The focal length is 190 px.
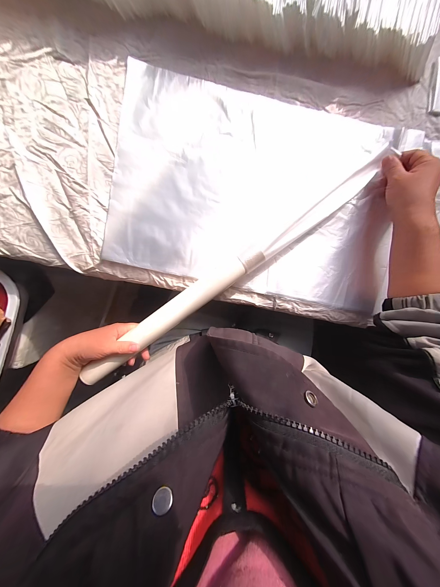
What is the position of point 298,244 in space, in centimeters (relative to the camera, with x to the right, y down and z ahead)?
(13.7, -8.5, 34.0)

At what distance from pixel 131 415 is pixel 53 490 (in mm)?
64

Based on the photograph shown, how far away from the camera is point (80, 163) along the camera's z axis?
30.5cm

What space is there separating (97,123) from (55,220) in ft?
0.550

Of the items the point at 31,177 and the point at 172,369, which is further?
the point at 31,177

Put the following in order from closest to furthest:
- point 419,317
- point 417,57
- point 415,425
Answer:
point 415,425 → point 419,317 → point 417,57

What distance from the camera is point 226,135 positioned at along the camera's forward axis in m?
0.319

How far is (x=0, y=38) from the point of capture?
0.286m

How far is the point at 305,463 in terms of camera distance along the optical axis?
0.357ft

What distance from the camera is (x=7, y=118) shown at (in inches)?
11.72

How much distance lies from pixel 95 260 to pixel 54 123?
21.5cm

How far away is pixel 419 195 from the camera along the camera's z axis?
0.273 m

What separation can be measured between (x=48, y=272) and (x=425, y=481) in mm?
679

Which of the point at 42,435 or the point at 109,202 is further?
the point at 109,202

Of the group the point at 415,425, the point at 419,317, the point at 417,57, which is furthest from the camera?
the point at 417,57

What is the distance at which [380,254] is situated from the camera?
13.48 inches

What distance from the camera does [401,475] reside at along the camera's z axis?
0.486 ft

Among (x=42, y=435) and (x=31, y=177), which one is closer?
(x=42, y=435)

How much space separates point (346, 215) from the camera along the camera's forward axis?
33.8 centimetres

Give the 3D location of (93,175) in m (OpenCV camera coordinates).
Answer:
(-0.202, -0.188, 0.310)

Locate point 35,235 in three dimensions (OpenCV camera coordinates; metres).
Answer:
(-0.306, -0.096, 0.322)

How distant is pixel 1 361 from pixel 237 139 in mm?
640

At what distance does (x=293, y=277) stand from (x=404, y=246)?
15.9 cm
